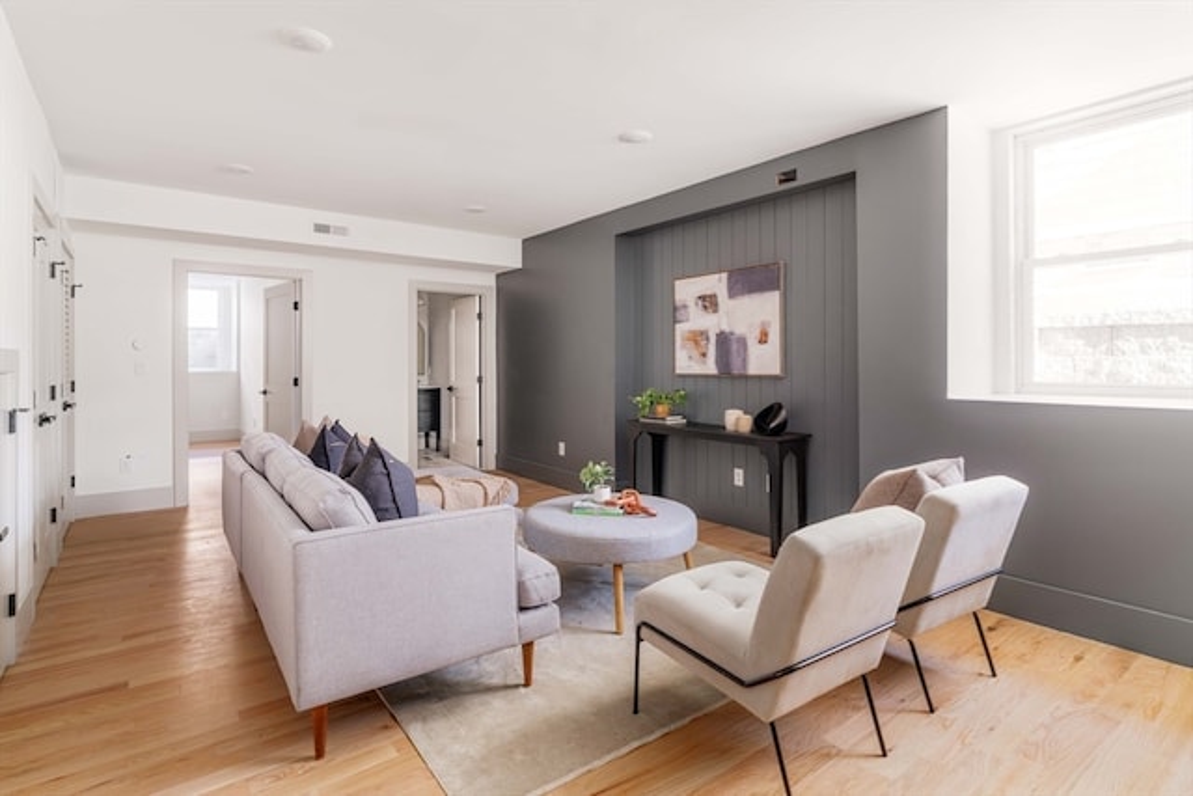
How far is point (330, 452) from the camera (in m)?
3.321
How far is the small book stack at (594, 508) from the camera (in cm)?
323.4
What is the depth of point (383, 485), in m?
2.260
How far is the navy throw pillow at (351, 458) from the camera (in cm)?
262.7
